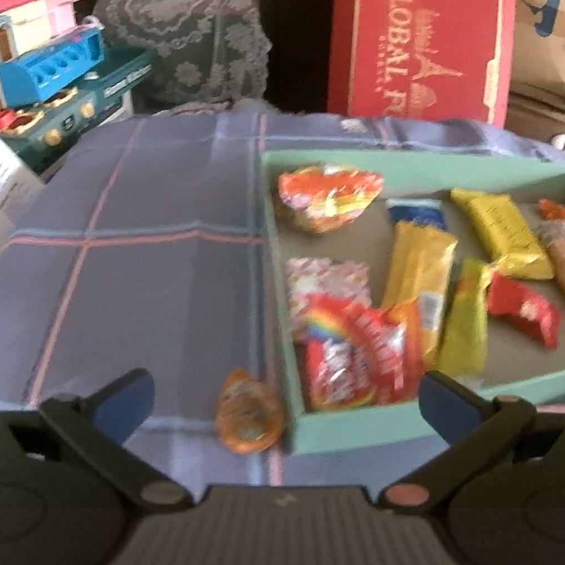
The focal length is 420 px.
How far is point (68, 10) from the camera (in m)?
0.723
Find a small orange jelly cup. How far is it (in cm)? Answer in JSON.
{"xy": [249, 416], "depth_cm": 23.4}
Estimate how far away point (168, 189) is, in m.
0.403
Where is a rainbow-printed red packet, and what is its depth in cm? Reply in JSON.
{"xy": [349, 360], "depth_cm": 24.8}
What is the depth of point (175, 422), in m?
0.242
